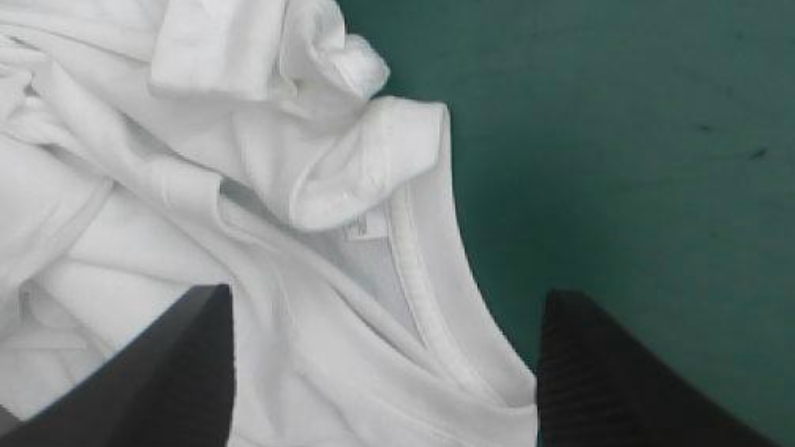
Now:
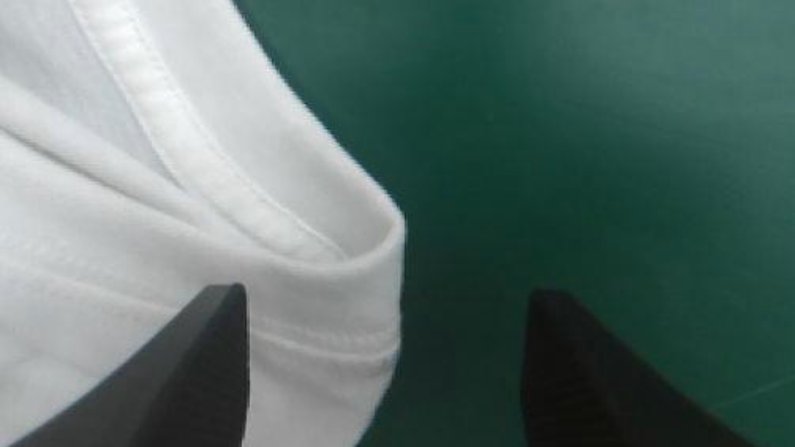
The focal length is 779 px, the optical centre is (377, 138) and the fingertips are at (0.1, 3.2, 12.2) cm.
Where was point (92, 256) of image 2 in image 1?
[386, 387]
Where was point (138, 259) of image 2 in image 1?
[408, 392]
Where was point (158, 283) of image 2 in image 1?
[415, 406]
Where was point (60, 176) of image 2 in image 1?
[380, 344]
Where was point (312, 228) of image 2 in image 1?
[492, 389]
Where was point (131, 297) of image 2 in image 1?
[400, 411]
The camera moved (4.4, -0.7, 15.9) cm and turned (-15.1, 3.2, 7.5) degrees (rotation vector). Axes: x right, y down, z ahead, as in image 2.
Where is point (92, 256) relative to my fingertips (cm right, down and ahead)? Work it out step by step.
Match in image 1: (386, 387)
Lens distortion: small
Without the rotation = (386, 387) rotated by (15.1, -3.2, -7.5) degrees = (361, 174)
Parallax in x = 361 - 92 = 269 px
Pixels from centre = 361 - 377 = -16 px
Depth = (focal length * move right - pixels from centre * move ahead) / parallax = (779 * 4.4 - (-16) * 15.9) / 269 = (3427.6 - (-254.4)) / 269 = 3682 / 269 = 13.7 cm
Right of the camera = (x - centre x) * depth / focal length = (92 - 377) * 13.7 / 779 = -5.0 cm
Down from the camera = (y - centre y) * depth / focal length = (256 - 138) * 13.7 / 779 = 2.1 cm
Offset = (right, down, depth) - fingertips = (-5.0, 2.1, 13.7) - (0.1, 3.2, 12.2) = (-5.1, -1.1, 1.5) cm
Would the fingertips close on that exact spot? no
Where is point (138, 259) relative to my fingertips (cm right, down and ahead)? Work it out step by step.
Match in image 1: (408, 392)
Lens distortion: small
Without the rotation = (408, 392) rotated by (15.1, -3.2, -7.5) degrees = (382, 176)
Parallax in x = 382 - 138 = 244 px
Pixels from centre = 382 - 377 = 5 px
Depth = (focal length * move right - pixels from centre * move ahead) / parallax = (779 * 4.4 - 5 * 15.9) / 244 = (3427.6 - 79.5) / 244 = 3348.1 / 244 = 13.7 cm
Right of the camera = (x - centre x) * depth / focal length = (138 - 377) * 13.7 / 779 = -4.2 cm
Down from the camera = (y - centre y) * depth / focal length = (259 - 138) * 13.7 / 779 = 2.1 cm
Offset = (right, down, depth) - fingertips = (-4.2, 2.1, 13.7) - (0.1, 3.2, 12.2) = (-4.3, -1.1, 1.5) cm
Would the fingertips close on that exact spot? no
